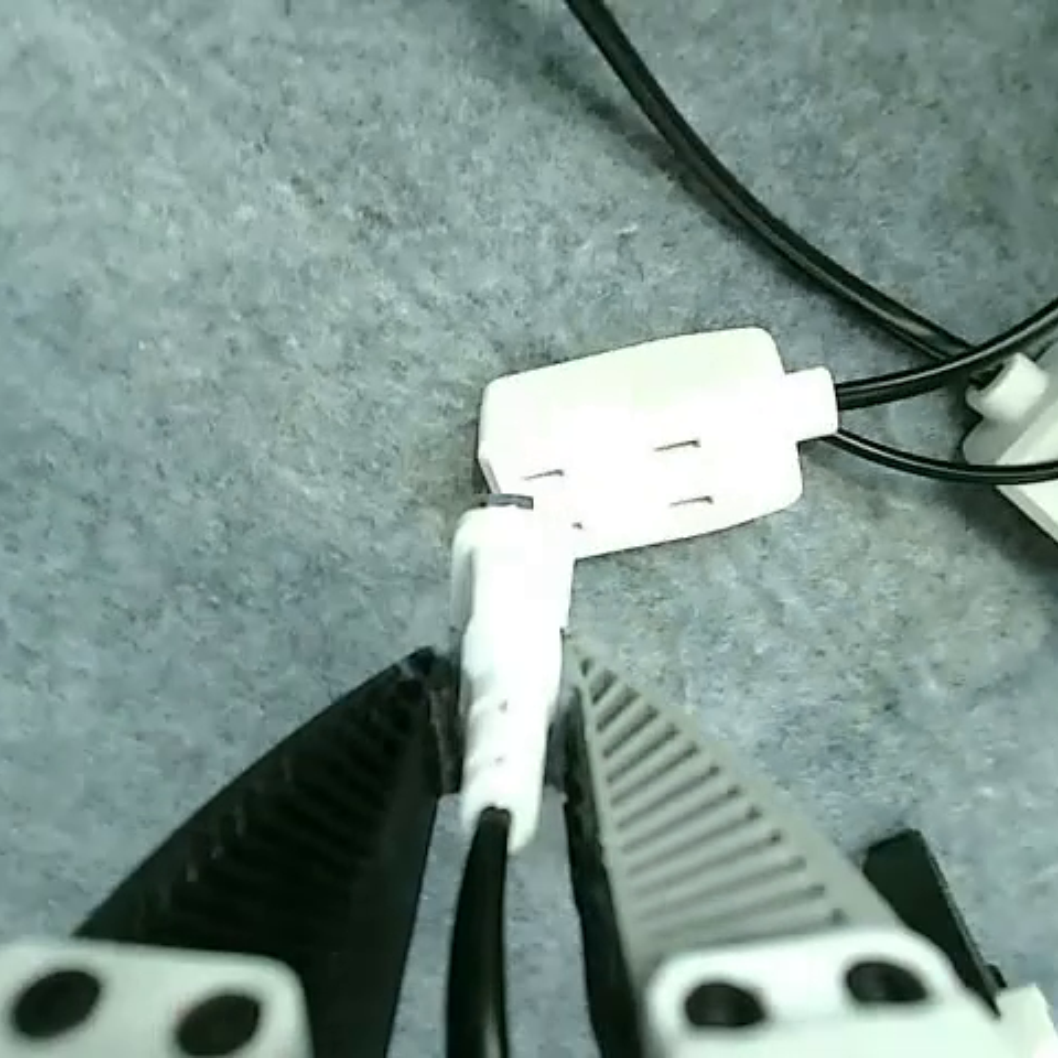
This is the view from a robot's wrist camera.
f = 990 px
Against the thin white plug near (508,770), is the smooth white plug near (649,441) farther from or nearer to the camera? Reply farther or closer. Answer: Farther
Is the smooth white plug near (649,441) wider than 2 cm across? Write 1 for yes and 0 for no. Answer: 1
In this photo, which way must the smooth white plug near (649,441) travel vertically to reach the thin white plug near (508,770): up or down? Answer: Down
